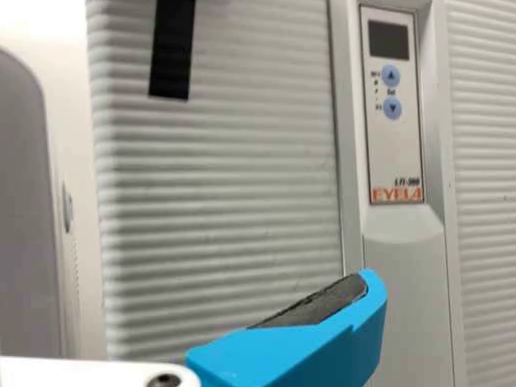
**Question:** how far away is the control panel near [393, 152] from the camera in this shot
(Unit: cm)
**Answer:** 20.7 centimetres

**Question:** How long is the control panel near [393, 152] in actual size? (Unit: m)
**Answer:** 0.088 metres

